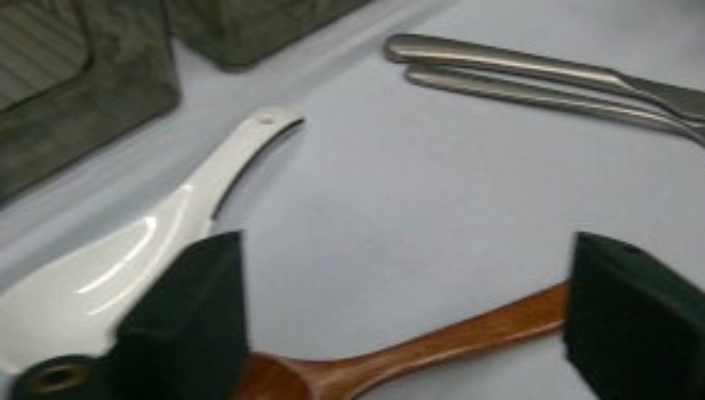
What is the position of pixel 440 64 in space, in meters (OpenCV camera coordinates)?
(0.041, -0.063, 0.251)

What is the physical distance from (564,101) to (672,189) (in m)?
0.06

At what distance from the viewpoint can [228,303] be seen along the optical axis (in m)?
0.08

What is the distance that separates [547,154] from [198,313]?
18.0cm

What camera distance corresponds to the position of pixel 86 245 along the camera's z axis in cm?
17.1

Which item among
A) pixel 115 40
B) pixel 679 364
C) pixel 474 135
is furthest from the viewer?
pixel 474 135

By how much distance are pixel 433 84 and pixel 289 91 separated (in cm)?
6.4

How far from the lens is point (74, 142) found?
18.6 cm

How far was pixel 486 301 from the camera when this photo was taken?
6.59 inches

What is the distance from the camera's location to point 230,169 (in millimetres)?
180

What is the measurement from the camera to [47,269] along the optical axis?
0.480ft

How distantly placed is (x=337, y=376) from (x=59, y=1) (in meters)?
0.14

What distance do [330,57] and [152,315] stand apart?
0.657 feet

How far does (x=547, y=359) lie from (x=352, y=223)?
77 mm

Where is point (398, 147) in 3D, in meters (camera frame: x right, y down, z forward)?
(0.019, -0.021, 0.213)

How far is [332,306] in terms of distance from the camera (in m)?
0.16

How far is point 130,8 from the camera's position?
0.582 ft

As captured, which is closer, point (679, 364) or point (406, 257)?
point (679, 364)

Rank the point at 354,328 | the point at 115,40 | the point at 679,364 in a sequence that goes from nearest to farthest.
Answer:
the point at 679,364, the point at 354,328, the point at 115,40

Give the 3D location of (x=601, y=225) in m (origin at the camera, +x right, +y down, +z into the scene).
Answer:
(0.092, 0.010, 0.193)

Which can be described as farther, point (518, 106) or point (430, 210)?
point (518, 106)

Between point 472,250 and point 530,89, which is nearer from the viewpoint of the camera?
point 472,250

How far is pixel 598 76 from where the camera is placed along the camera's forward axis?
0.810 feet
